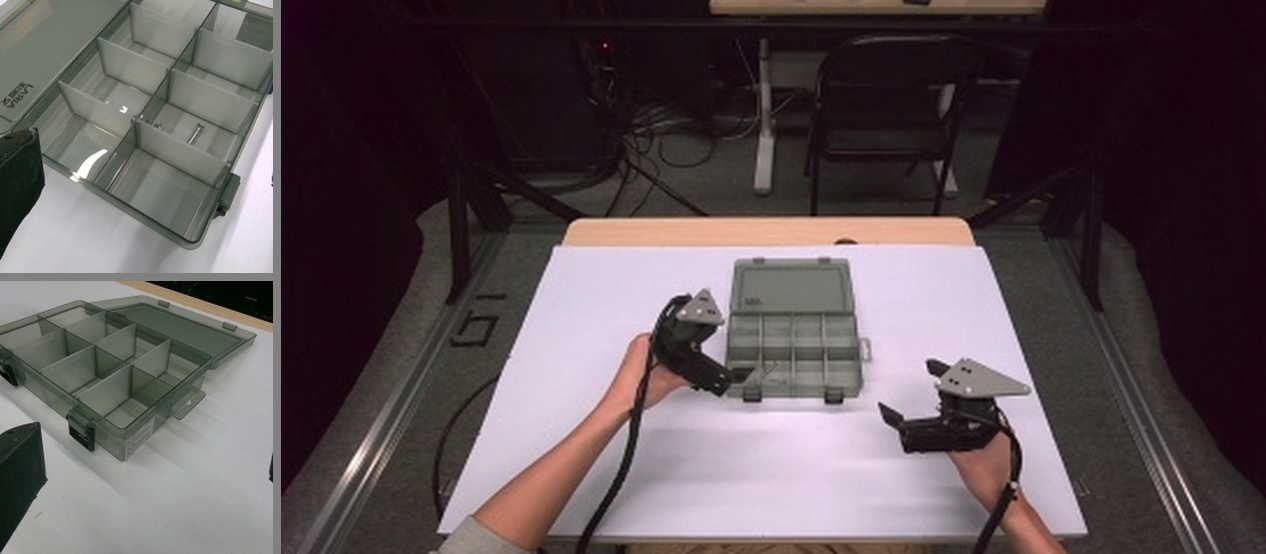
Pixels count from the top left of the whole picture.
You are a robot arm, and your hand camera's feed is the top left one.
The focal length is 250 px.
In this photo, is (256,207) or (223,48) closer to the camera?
(256,207)

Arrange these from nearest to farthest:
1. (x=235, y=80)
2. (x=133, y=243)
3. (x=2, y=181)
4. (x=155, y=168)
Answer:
(x=2, y=181) → (x=133, y=243) → (x=155, y=168) → (x=235, y=80)

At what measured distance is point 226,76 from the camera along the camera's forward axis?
0.216 meters

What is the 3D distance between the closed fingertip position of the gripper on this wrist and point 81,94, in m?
0.082

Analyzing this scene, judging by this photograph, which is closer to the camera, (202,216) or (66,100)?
(202,216)

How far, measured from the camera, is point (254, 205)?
0.555 feet

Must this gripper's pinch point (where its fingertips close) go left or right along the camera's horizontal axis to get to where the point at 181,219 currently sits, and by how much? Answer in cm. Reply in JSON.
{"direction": "right", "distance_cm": 1.9}

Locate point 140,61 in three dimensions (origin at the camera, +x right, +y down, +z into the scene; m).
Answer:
(0.003, -0.056, 0.185)

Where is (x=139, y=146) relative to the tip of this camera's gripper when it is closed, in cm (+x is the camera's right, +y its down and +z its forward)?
(-0.9, 0.0, 7.4)

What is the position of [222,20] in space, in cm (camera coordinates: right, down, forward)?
(8.0, -10.8, 22.6)

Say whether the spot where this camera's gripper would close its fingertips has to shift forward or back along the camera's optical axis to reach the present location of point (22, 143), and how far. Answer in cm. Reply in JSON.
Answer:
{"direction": "back", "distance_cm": 3.4}

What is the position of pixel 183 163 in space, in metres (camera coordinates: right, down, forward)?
(0.032, 0.018, 0.169)

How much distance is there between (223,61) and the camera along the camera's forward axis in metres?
0.205

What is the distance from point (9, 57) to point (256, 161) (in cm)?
24.0

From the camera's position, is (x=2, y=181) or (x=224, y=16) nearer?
(x=2, y=181)

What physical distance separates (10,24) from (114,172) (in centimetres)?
20.6

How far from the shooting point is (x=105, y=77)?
0.734ft

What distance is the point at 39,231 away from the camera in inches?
6.61

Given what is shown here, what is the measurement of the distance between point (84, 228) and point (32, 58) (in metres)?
0.168

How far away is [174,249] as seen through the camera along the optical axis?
159mm

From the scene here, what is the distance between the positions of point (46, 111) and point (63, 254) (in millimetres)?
109

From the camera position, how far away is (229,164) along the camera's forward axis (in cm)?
14.0

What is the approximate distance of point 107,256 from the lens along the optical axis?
0.521 feet

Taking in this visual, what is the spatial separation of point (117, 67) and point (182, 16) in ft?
0.351

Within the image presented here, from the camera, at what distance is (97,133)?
0.199m

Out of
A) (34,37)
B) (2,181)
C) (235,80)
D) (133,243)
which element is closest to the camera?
(2,181)

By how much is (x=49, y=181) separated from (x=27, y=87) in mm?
79
